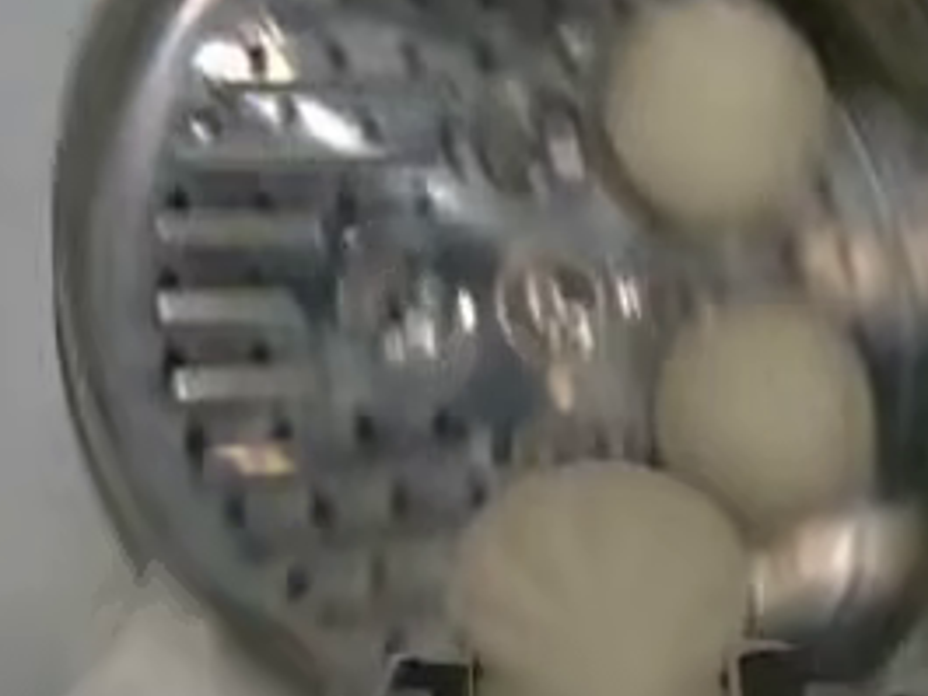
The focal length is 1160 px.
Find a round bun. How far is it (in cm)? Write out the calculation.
Pixel: (716, 103)
Edge pixels: (607, 106), (828, 106)
Size in pixels = 828 - 607 = 221 px
Real size: about 7.1 cm
Depth = focal length * real size / size in pixels = 1160 * 7.1 / 221 = 37.3 cm
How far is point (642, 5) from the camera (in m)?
0.393
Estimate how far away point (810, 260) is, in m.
0.400
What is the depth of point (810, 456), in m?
0.341
